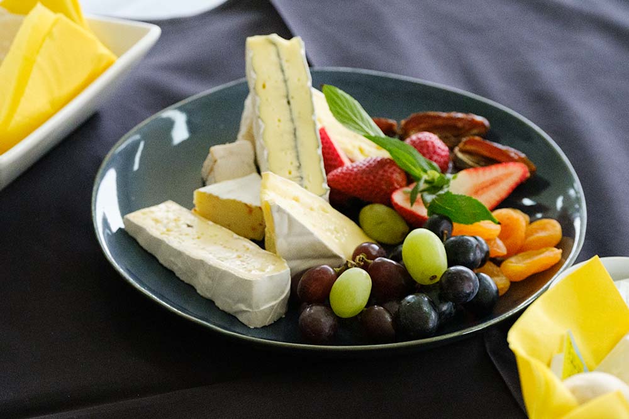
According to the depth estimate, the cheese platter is 543 millimeters from the camera.
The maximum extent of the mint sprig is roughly 114 millimeters.
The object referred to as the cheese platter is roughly 259 millimeters long.
